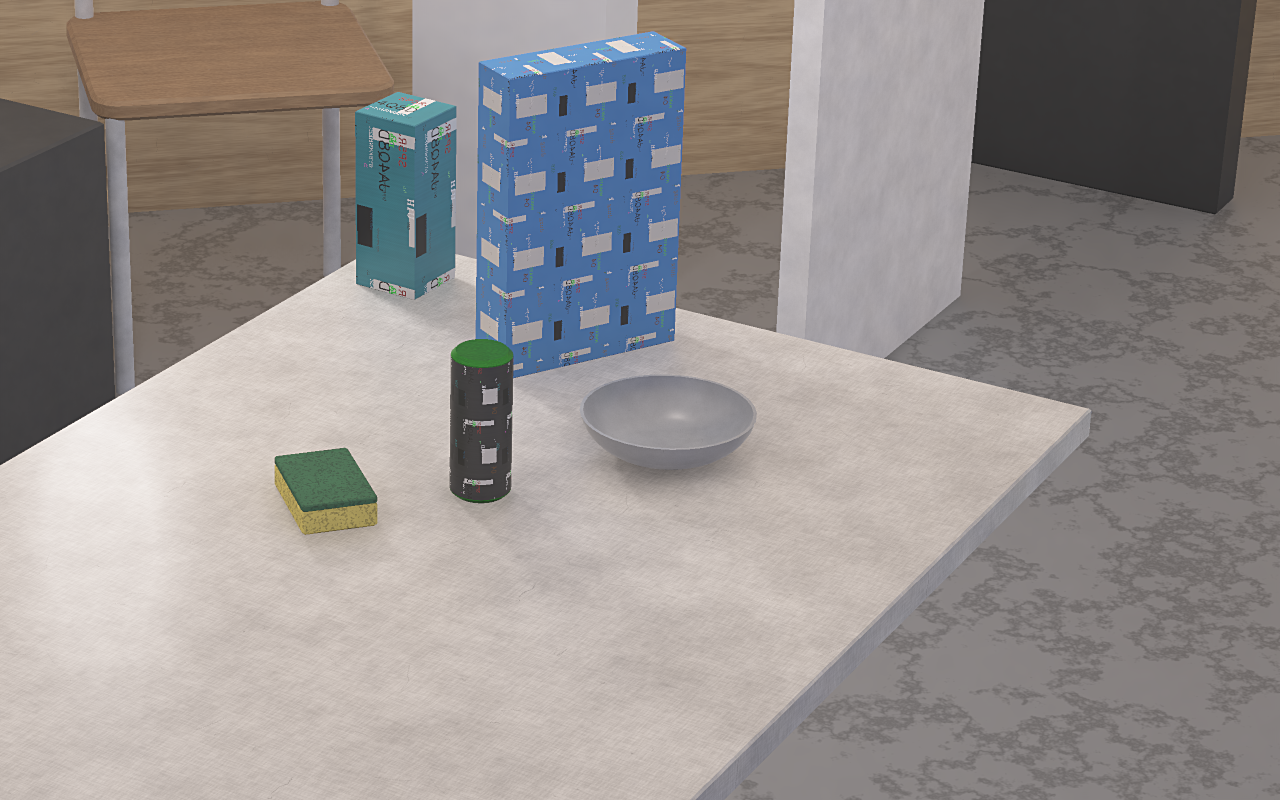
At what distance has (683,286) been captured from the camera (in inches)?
202.04

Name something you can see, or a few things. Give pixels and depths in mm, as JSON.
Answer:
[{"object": "box", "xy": [579, 199], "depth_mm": 2904}, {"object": "sponge", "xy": [325, 491], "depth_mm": 2654}]

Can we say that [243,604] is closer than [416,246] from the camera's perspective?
Yes

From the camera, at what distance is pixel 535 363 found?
9.668 ft

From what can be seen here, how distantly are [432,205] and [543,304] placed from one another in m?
0.219

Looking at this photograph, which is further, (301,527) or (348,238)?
(348,238)

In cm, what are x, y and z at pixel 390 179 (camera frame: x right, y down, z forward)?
(-24.2, -21.4, 306.1)

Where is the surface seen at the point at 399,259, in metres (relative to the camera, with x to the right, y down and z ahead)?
(-0.235, -0.137, 3.090)

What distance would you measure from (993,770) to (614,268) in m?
1.114

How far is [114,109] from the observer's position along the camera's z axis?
14.745 ft

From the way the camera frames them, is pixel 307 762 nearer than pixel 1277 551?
Yes

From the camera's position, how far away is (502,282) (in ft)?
9.515

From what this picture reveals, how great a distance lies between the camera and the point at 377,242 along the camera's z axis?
3.097 m

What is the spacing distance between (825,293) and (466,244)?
0.659 m

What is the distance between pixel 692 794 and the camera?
2.293 metres

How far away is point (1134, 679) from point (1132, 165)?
1725 millimetres

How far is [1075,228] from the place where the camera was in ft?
17.785

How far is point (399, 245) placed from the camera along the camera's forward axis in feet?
10.118
